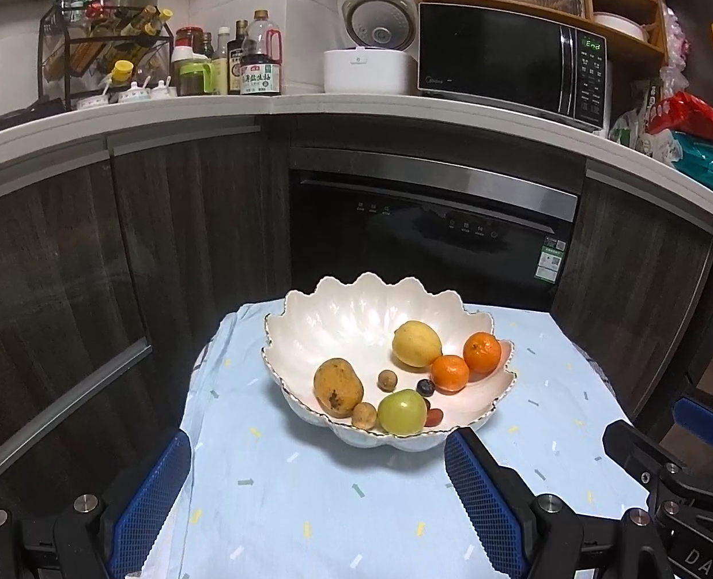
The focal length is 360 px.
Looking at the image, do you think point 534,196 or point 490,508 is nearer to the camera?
point 490,508

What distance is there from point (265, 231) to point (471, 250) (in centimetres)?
45.0

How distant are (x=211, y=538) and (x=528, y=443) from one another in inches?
12.94

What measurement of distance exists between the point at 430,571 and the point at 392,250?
59.3cm

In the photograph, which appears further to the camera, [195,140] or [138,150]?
[195,140]

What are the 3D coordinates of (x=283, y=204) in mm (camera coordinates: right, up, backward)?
(-160, 194, -771)

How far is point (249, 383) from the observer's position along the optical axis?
37.7 centimetres

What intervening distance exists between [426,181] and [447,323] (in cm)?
29.7

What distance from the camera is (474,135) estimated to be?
56.0 centimetres

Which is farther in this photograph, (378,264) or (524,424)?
(378,264)

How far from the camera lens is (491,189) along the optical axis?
0.588 metres

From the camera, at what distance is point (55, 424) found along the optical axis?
0.353 metres

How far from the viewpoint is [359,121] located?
0.630 metres

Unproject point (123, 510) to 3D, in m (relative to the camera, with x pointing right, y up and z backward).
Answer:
(-0.052, -0.049, -0.056)

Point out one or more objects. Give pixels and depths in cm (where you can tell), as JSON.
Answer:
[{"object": "bottle rack", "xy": [103, 53]}, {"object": "rice cooker", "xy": [371, 41], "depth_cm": 92.5}, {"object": "green apple", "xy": [401, 411], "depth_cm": 30.9}, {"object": "yellow lemon", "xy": [415, 344], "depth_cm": 39.7}, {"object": "built-in dishwasher", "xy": [432, 231], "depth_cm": 66.9}, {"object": "cabinet handle", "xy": [34, 439], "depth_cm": 31.4}]

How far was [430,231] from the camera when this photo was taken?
0.669 m

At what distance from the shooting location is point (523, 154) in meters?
0.537

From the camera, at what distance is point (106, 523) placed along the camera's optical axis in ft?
0.165
